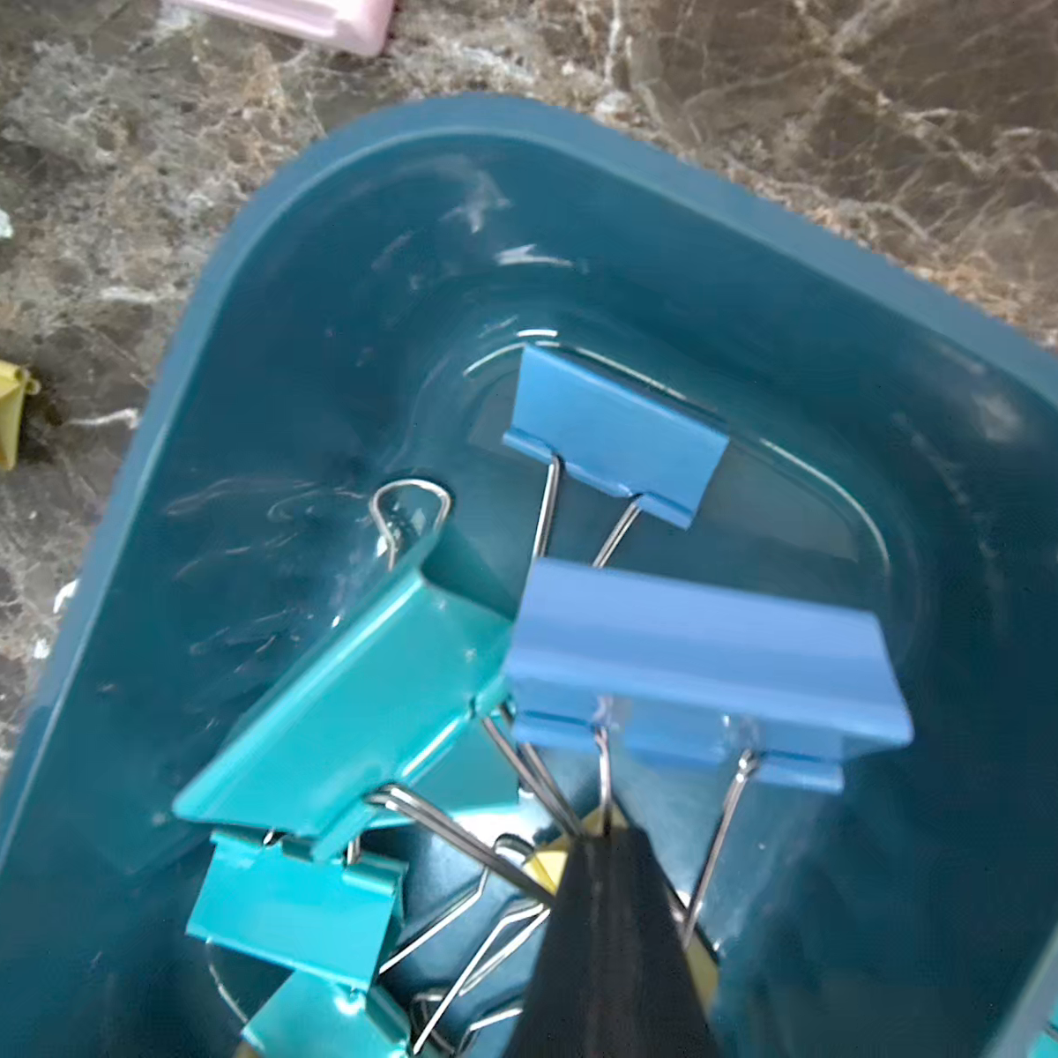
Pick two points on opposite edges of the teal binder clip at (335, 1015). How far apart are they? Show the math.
Actual size ≈ 3.9 cm
Edge pixels: (255, 1015), (406, 1015)
Size in the image = 406 - 255 = 151 px
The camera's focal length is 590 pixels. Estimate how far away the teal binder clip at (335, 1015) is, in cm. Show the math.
Distance from the camera = focal length * actual size / size in the image = 590 * 3.9 / 151 = 15.2 cm
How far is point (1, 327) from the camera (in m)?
0.175
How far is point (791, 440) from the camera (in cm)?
14.7
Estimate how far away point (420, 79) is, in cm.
15.8
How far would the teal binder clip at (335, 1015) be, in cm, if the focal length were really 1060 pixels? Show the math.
Distance from the camera = focal length * actual size / size in the image = 1060 * 3.9 / 151 = 27.4 cm
